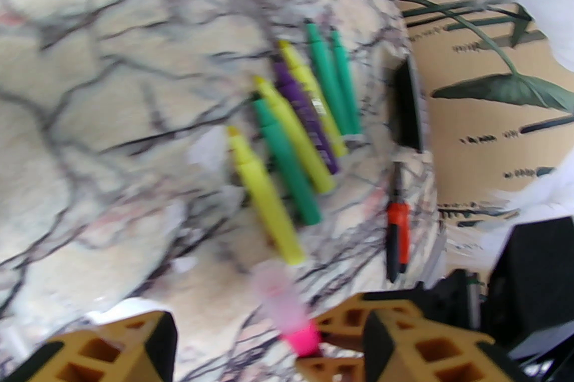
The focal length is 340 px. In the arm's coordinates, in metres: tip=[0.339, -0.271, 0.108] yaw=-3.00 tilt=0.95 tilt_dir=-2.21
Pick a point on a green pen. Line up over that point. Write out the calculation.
Green pen: pixel (348, 92)
Spot straight below the gripper: (121, 267)
Gap right in the picture ~ 0.217 m
Gap up in the picture ~ 0.148 m
Picture right, in the arm's axes = (cos(yaw), sin(yaw)) = (cos(-3.00), sin(-3.00)) = (-0.990, -0.141)
Picture up, in the arm's axes = (-sin(yaw), cos(yaw)) = (0.141, -0.990)
Move = gap right * picture right + gap up * picture up = 0.217 * (-0.990, -0.141) + 0.148 * (0.141, -0.990) = (-0.194, -0.177) m
Goal = tip + move = (0.339, -0.271) + (-0.194, -0.177) = (0.145, -0.448) m
Distance to move = sqrt((-0.194)**2 + (-0.177)**2) = 0.263 m
Already lined up (within 0.02 m)? 0.263 >= 0.02, so no
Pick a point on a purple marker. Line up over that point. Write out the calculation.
Purple marker: pixel (288, 85)
Spot straight below the gripper: (121, 267)
Gap right in the picture ~ 0.124 m
Gap up in the picture ~ 0.129 m
Picture right, in the arm's axes = (cos(yaw), sin(yaw)) = (cos(-3.00), sin(-3.00)) = (-0.990, -0.141)
Picture up, in the arm's axes = (-sin(yaw), cos(yaw)) = (0.141, -0.990)
Move = gap right * picture right + gap up * picture up = 0.124 * (-0.990, -0.141) + 0.129 * (0.141, -0.990) = (-0.105, -0.145) m
Goal = tip + move = (0.339, -0.271) + (-0.105, -0.145) = (0.234, -0.416) m
Distance to move = sqrt((-0.105)**2 + (-0.145)**2) = 0.179 m
Already lined up (within 0.02 m)? 0.179 >= 0.02, so no
